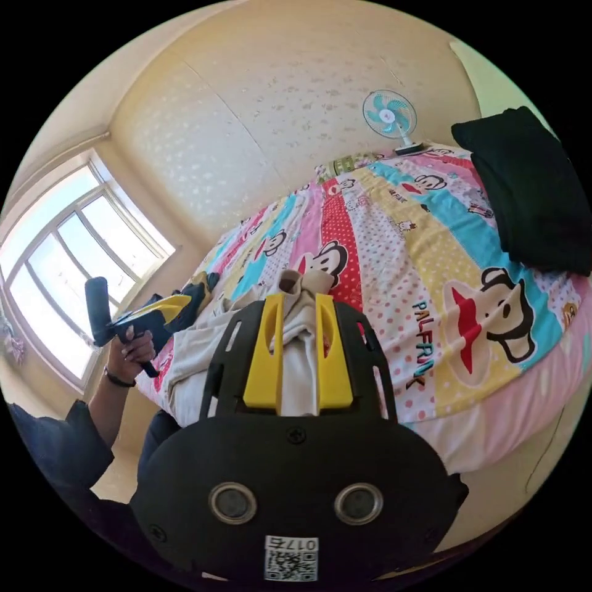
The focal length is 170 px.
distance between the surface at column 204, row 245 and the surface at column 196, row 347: 1.9 m
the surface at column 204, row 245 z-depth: 1.9 m
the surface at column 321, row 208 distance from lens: 0.7 m
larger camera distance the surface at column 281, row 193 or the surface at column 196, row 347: The surface at column 281, row 193
